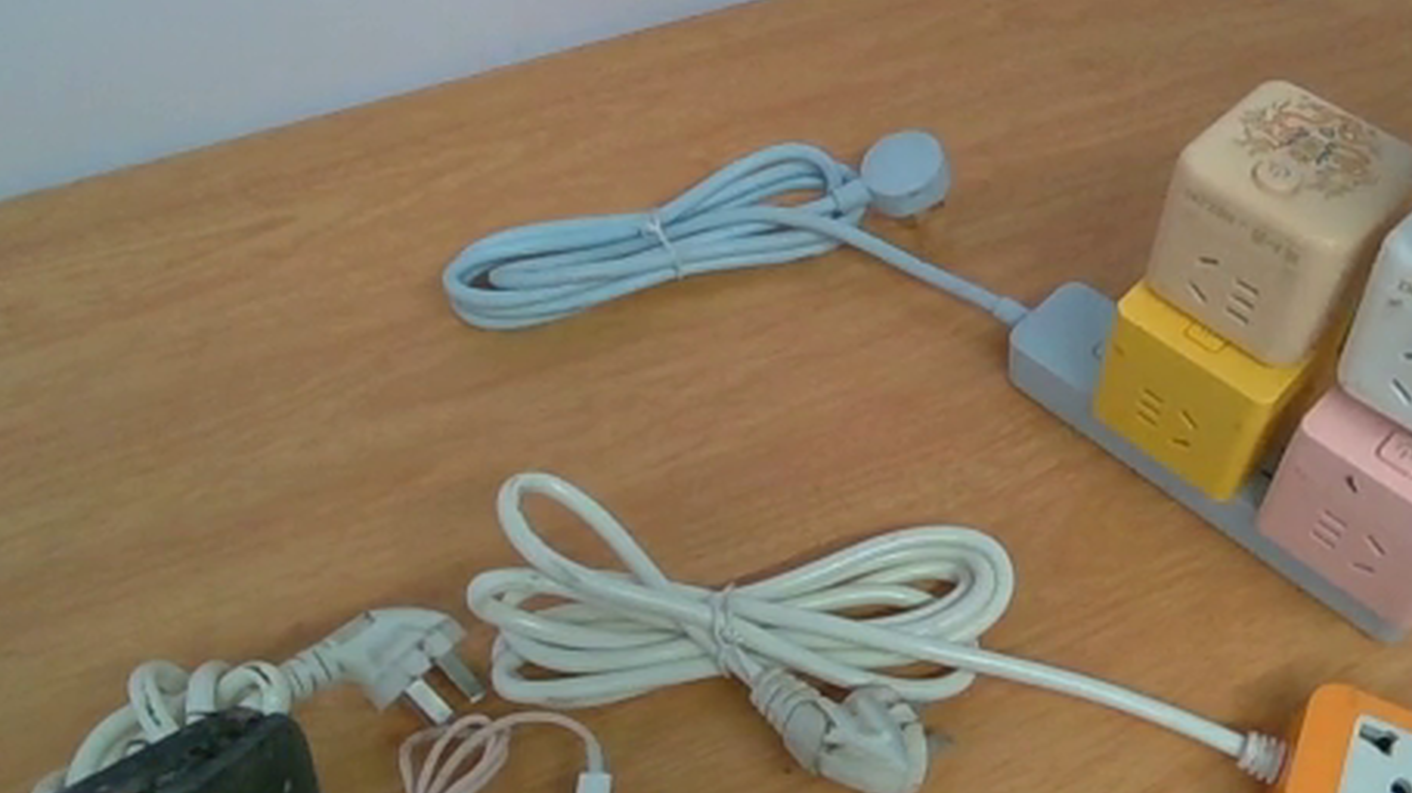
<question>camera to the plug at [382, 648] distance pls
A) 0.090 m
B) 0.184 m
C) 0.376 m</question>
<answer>C</answer>
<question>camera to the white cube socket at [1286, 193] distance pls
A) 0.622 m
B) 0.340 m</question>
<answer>B</answer>
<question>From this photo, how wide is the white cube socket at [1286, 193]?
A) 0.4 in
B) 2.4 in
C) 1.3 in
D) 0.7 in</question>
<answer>B</answer>
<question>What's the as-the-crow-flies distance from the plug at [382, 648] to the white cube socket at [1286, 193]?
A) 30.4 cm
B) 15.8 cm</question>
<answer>A</answer>
